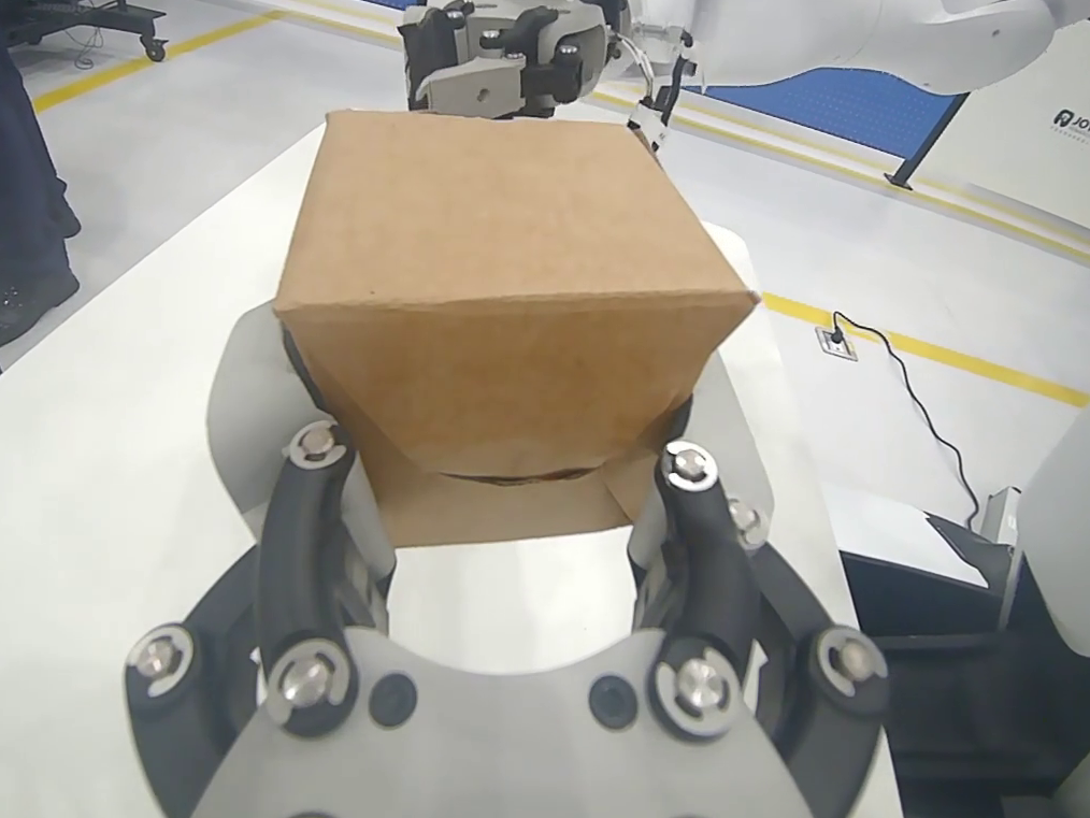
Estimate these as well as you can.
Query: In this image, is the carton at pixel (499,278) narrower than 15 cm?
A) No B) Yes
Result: B
